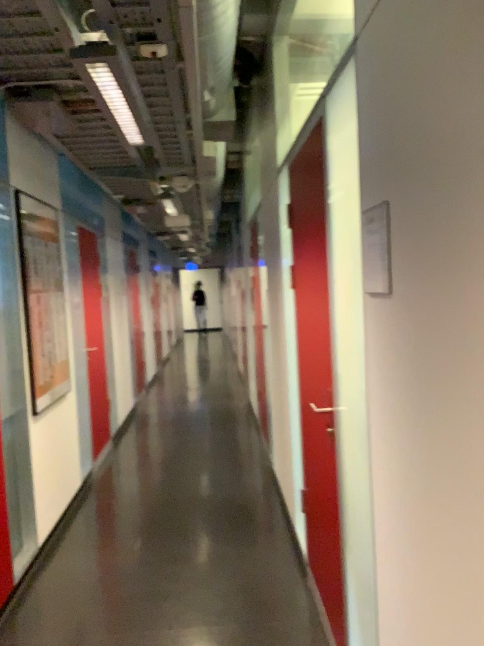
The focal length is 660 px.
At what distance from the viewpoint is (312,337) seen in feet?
9.85

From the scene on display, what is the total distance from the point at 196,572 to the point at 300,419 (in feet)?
3.55

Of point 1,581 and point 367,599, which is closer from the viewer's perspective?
point 367,599

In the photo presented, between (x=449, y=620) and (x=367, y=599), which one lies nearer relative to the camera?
(x=449, y=620)

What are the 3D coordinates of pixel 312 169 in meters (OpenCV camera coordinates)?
(0.29, -0.62, 2.66)

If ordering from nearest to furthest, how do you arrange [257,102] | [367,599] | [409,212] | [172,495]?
[409,212], [367,599], [257,102], [172,495]

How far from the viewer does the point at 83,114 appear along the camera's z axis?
282 centimetres

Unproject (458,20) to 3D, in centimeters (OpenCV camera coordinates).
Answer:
(34, -48, 104)

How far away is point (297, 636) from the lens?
2.84 meters

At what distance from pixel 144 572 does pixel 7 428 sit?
108 cm

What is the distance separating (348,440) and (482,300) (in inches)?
43.3

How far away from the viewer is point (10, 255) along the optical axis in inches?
136

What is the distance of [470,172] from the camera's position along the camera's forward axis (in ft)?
3.34

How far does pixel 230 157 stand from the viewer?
4.01 m

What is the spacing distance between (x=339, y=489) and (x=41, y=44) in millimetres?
1678

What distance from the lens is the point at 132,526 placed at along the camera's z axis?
4253 mm

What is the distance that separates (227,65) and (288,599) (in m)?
2.49

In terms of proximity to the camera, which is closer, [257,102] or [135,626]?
[135,626]

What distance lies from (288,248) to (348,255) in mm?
951

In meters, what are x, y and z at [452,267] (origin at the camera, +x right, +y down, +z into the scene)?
(0.36, -0.09, 1.11)

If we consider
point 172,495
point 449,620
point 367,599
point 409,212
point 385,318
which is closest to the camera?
point 449,620

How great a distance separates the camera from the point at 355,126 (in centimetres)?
176

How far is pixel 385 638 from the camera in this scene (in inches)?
62.2
